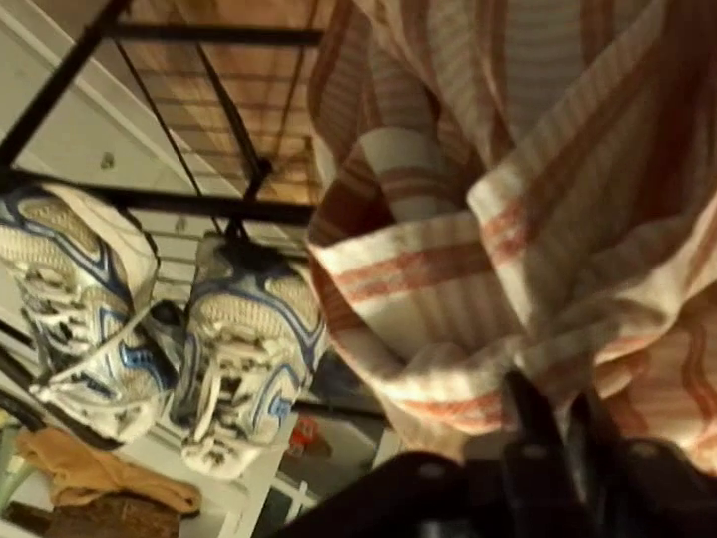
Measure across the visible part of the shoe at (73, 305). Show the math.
Real size ≈ 9.4 cm
Endpoints: (27, 321), (154, 279)
Size in pixels = √((154 - 27)² + (321 - 279)²) = 134 px
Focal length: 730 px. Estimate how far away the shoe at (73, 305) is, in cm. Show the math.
Distance = focal length × real size / size in pixels = 730 × 9.4 / 134 = 51.2 cm
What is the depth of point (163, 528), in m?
1.915
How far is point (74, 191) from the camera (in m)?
0.455
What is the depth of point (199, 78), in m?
0.785
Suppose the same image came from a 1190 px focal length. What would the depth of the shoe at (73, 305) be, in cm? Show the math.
Distance = focal length × real size / size in pixels = 1190 × 9.4 / 134 = 83.5 cm
